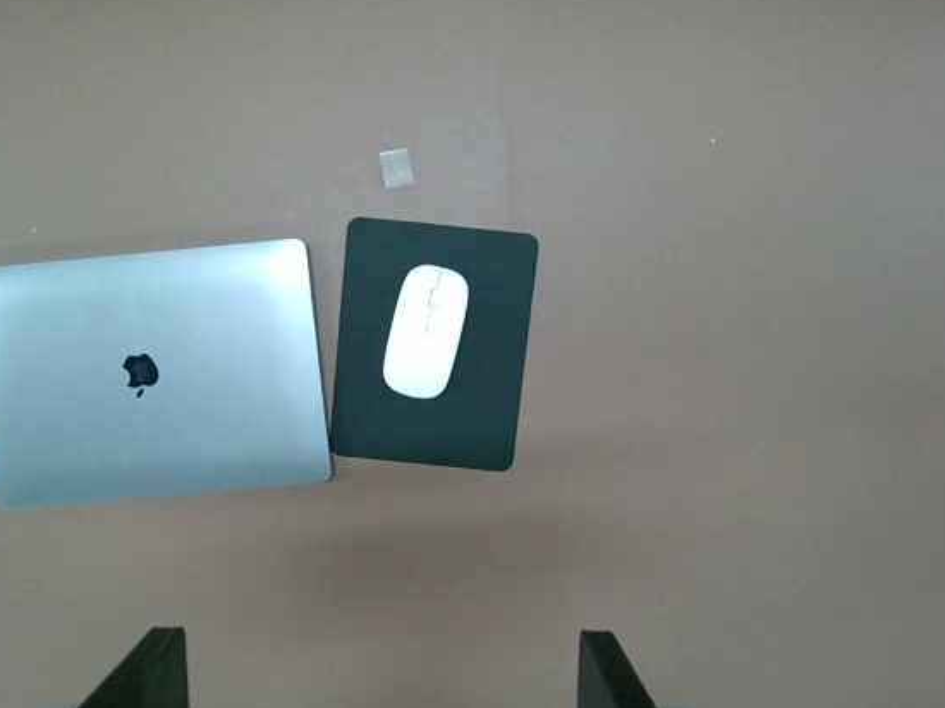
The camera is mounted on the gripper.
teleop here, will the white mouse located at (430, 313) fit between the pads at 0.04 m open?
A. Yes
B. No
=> B
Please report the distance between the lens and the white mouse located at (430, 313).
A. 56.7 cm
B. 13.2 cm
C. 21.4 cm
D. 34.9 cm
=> A
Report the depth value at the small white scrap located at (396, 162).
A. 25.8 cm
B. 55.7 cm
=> B
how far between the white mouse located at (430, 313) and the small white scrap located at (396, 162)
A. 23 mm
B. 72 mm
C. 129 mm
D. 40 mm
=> C
